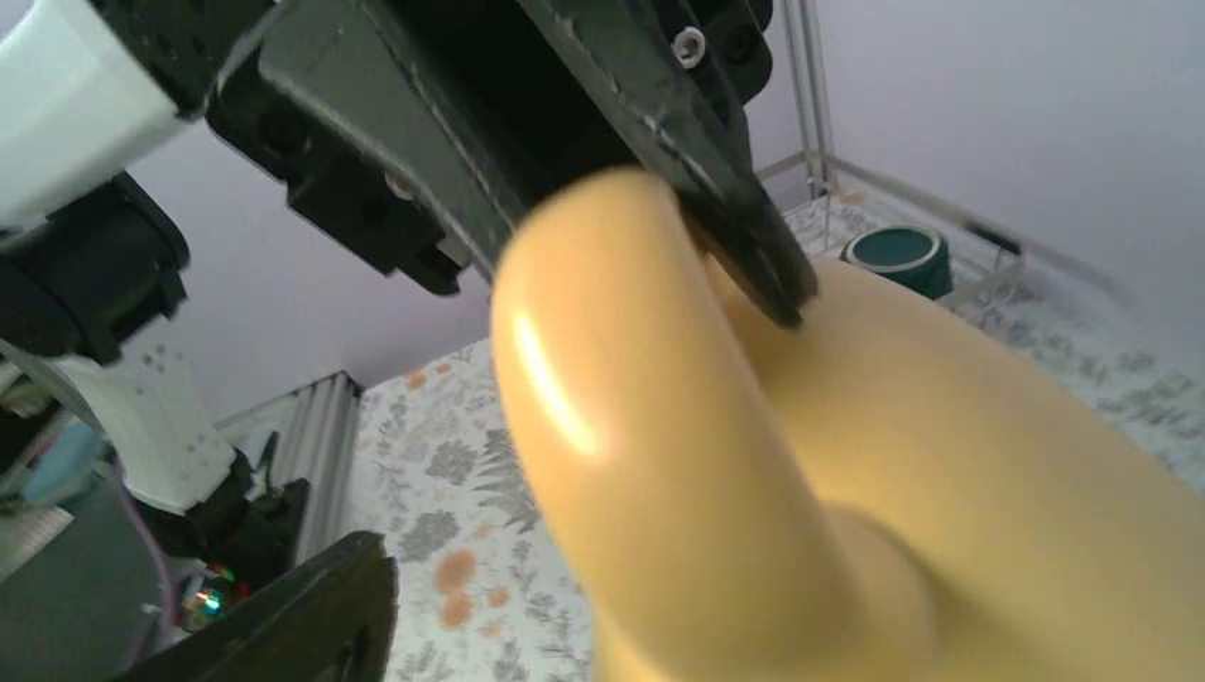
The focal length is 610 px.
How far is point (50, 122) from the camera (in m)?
0.244
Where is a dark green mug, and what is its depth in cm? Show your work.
Pixel: (893, 253)
Edges: (863, 234), (953, 274)
Size in pixels = √((953 - 863)² + (274 - 234)²) = 98 px
Physical size ≈ 7.7 cm
Distance = focal length · physical size / size in pixels = 610 · 7.7 / 98 = 47.9 cm
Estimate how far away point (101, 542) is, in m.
0.728
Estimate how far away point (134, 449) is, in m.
0.450
